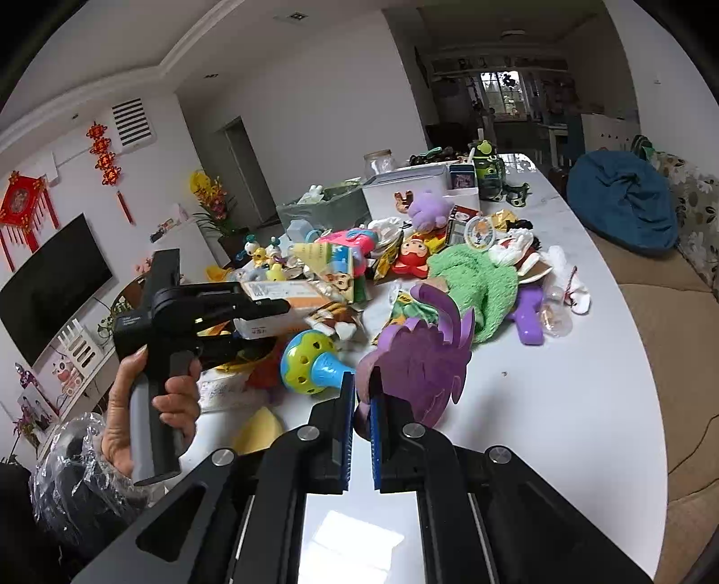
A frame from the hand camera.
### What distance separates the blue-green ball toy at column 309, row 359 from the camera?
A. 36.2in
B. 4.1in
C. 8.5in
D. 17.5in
C.

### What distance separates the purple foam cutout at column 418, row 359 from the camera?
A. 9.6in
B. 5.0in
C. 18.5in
B.

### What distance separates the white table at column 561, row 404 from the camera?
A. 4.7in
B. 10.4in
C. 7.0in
C.

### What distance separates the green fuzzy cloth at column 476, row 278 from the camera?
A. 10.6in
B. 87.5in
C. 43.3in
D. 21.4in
A.

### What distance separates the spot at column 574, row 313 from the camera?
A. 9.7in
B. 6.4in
A.

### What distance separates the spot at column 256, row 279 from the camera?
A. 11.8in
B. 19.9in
B.

